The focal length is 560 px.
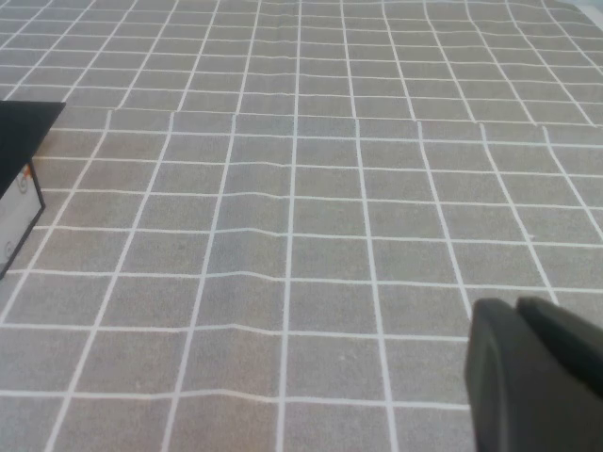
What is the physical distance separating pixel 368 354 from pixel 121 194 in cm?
20.0

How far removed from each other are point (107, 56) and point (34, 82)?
7.8 cm

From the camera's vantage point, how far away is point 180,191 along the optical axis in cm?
38.4

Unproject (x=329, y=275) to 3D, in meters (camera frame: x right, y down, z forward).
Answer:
(0.021, 0.025, 0.326)

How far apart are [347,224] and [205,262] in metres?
0.095

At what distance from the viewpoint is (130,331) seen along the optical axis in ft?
0.946

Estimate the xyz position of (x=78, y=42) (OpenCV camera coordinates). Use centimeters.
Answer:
(-21.8, -19.3, 58.2)

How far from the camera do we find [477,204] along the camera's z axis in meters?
0.385

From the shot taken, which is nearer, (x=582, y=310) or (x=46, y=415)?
(x=46, y=415)

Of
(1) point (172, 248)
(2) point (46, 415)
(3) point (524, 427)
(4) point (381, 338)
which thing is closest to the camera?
(3) point (524, 427)

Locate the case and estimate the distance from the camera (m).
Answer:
(19, 132), 0.350 m

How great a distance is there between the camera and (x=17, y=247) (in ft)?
1.069

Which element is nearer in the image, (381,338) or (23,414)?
(23,414)

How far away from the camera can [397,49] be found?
1.947 feet

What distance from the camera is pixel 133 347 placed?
0.281 meters

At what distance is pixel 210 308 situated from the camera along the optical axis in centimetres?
30.2

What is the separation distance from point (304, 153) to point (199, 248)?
0.130 m

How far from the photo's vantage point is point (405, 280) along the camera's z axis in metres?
0.326
